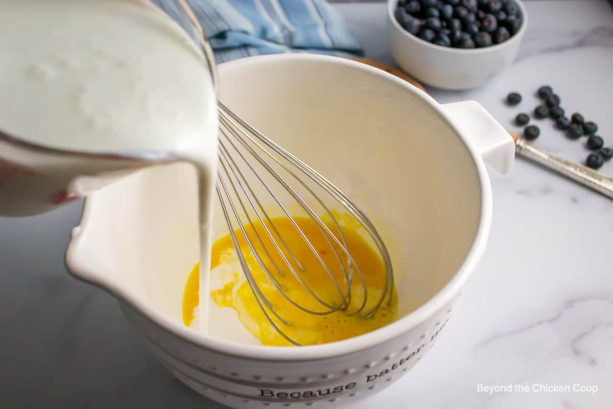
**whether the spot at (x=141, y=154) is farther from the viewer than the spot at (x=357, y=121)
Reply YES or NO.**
NO

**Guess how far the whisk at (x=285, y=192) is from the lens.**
0.507 m

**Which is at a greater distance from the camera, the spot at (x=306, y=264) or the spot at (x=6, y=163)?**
the spot at (x=306, y=264)

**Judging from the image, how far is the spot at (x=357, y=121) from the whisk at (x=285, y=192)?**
0.064 m

